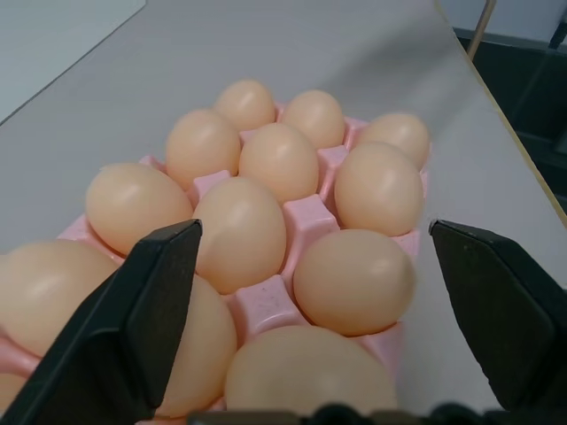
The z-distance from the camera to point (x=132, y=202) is 13.7 centimetres.
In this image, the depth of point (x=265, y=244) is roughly 13.0 centimetres.
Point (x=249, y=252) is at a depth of 12.6 centimetres.
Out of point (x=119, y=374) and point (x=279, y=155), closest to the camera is point (x=119, y=374).
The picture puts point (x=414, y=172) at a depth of 15.2 centimetres.
